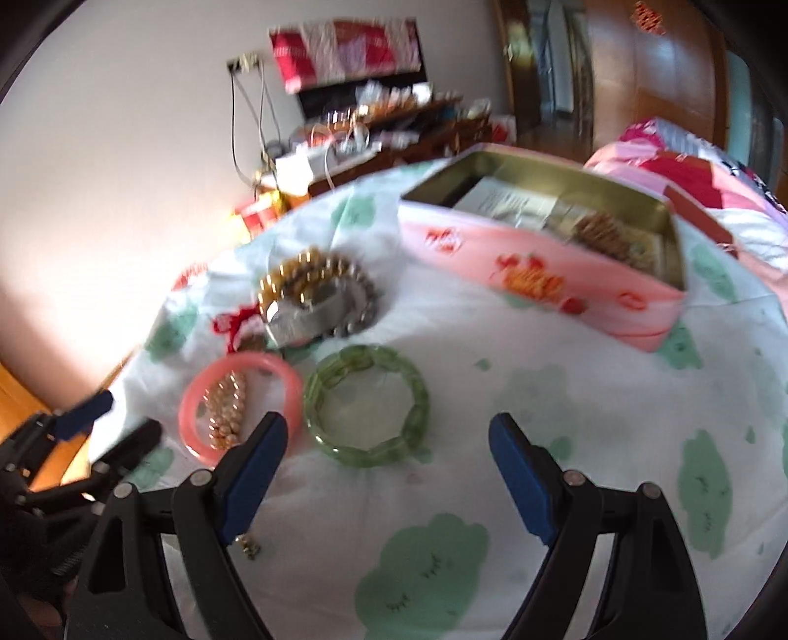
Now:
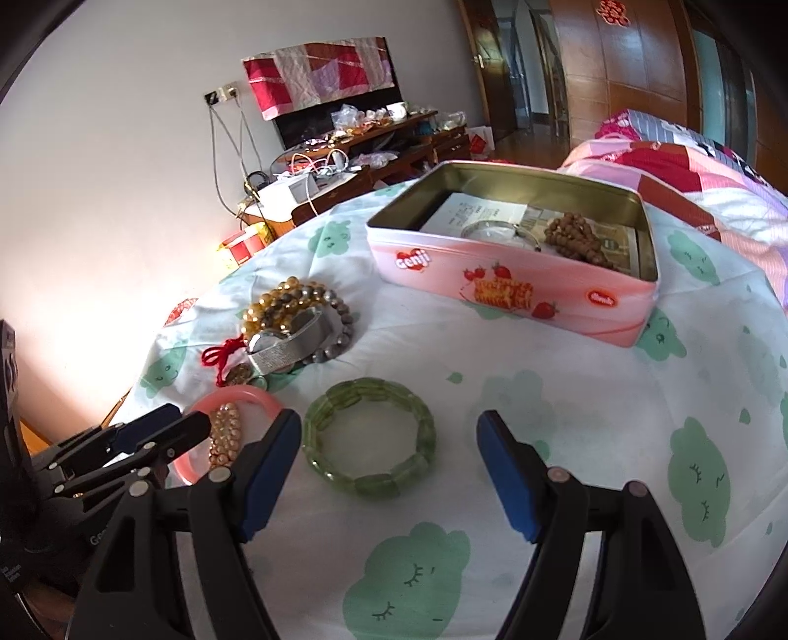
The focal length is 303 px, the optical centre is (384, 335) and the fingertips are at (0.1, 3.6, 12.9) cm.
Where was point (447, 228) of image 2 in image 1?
[476, 213]
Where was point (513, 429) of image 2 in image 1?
[528, 432]
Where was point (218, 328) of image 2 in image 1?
[232, 295]
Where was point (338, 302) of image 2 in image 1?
[363, 276]
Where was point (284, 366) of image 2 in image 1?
[302, 338]
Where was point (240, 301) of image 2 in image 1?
[256, 268]
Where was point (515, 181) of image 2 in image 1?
[545, 174]
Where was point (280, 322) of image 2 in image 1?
[300, 293]
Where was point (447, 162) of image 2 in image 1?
[480, 146]
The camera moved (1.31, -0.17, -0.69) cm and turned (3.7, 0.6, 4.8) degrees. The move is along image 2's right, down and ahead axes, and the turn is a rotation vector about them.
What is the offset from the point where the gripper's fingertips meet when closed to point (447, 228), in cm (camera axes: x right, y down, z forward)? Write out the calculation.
Same point in image 1: (476, 213)
Lens distortion: too large to triangulate
Estimated depth ≈ 25.7 cm
Right of the camera ≈ 5.7 cm
Down from the camera ≈ -9.7 cm
Offset = (right, down, depth) - fingertips = (5.7, -9.7, 25.7) - (0.1, 3.6, 12.9) = (5.6, -13.3, 12.8) cm
If I closed now, would that point be between the fingertips? no
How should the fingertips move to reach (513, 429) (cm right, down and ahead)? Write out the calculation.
Same point in image 1: (528, 432)
Lens distortion: too large to triangulate
Estimated depth ≈ 13.0 cm
Right of the camera ≈ 6.2 cm
Down from the camera ≈ 4.5 cm
Offset = (right, down, depth) - fingertips = (6.2, 4.5, 13.0) - (0.1, 3.6, 12.9) = (6.1, 0.9, 0.1) cm
If I closed now, would that point be between the fingertips? no
